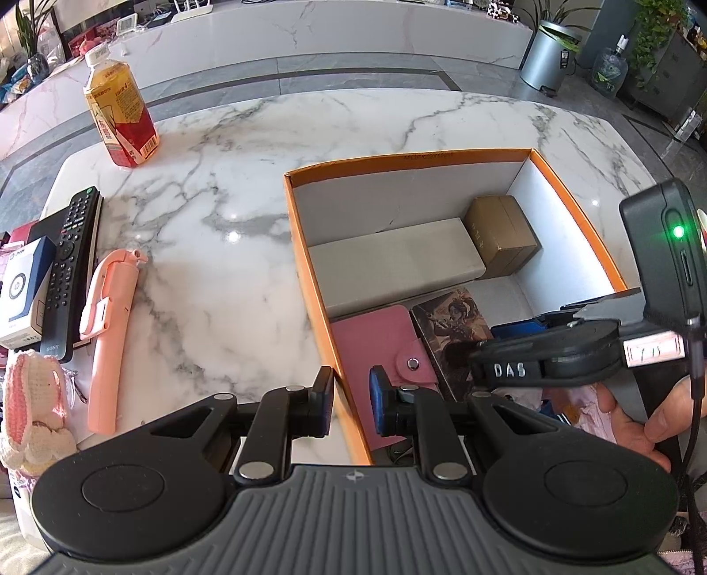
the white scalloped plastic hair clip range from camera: Not in this picture.
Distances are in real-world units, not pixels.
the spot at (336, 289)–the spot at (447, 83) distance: 56.9 inches.
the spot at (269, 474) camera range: 2.4 inches.
